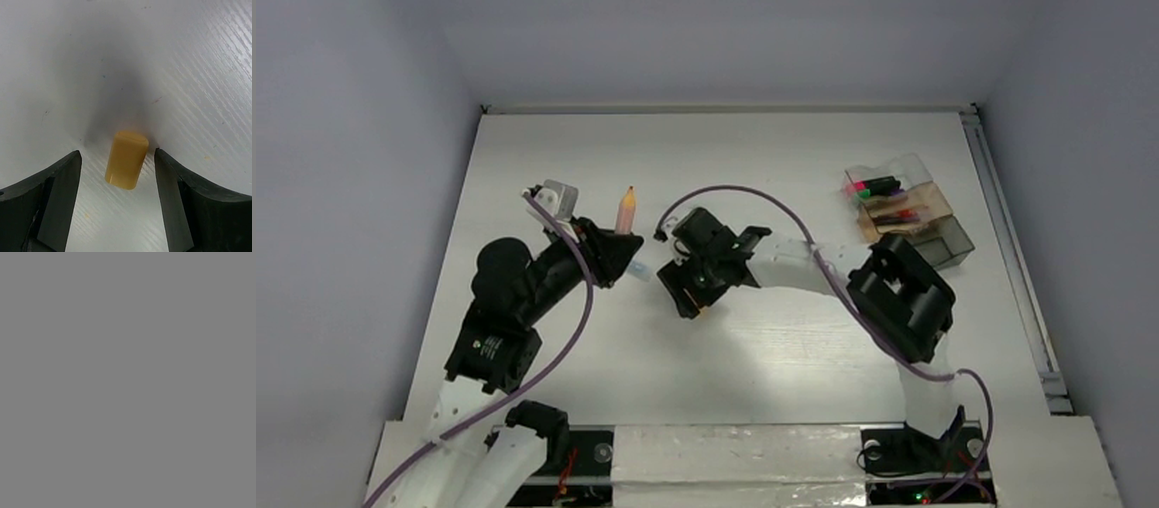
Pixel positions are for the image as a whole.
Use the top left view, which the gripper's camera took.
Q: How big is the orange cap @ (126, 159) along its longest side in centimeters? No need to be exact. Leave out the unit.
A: 4
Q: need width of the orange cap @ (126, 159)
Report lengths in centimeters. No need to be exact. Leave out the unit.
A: 2
